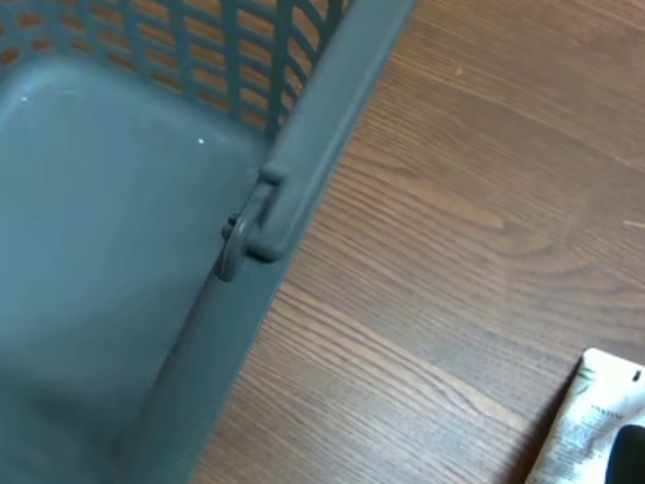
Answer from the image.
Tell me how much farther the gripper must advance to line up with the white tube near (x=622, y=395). 218 millimetres or so.
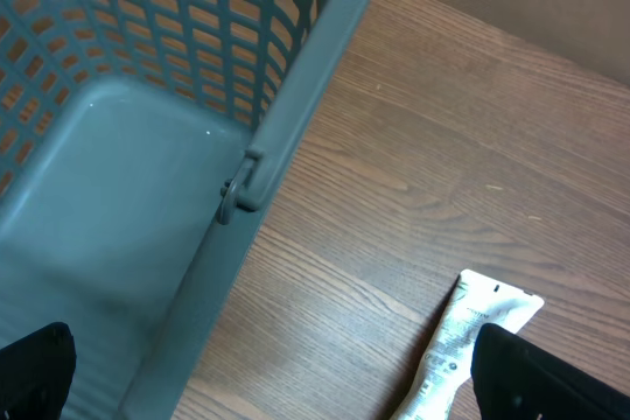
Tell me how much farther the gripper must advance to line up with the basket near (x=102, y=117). 351 millimetres or so.
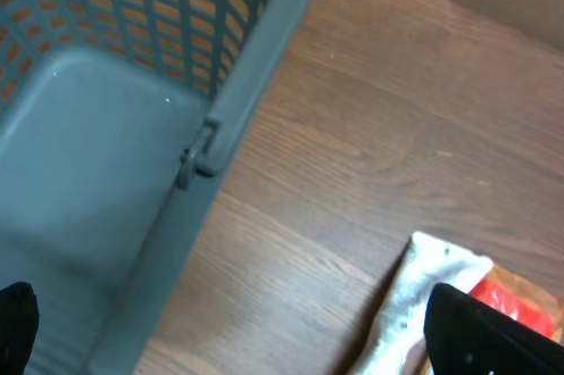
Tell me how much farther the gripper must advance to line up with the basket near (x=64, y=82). 354 millimetres or so.
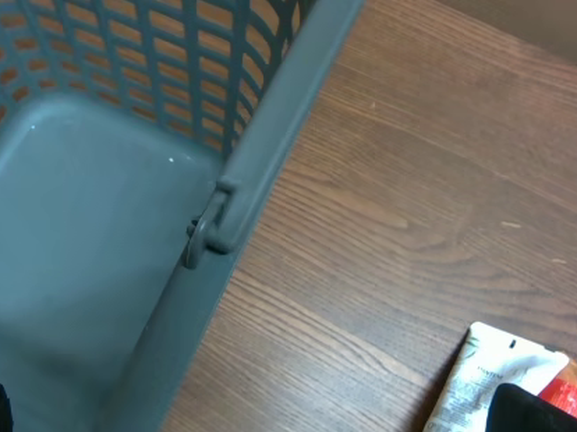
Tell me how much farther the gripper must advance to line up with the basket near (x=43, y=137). 355 millimetres or so.
